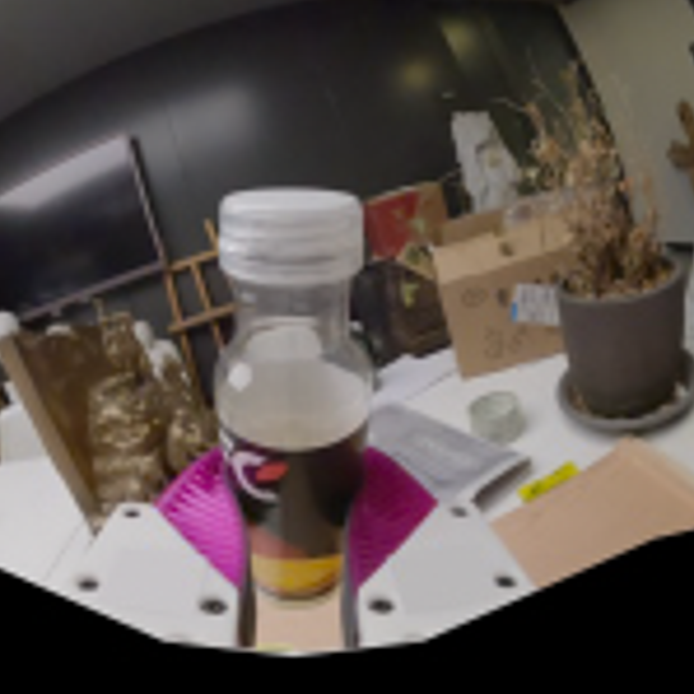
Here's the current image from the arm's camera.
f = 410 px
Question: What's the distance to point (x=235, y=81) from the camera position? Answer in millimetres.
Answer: 2051 millimetres.

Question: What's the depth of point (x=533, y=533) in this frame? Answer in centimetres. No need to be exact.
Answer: 40 centimetres.

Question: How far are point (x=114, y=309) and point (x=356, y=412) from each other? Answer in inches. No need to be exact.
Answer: 100 inches.

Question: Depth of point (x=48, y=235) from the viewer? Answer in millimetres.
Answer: 1938 millimetres.

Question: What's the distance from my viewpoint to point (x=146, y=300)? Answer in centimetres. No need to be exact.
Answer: 224 centimetres.

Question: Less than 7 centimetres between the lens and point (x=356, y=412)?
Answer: No.

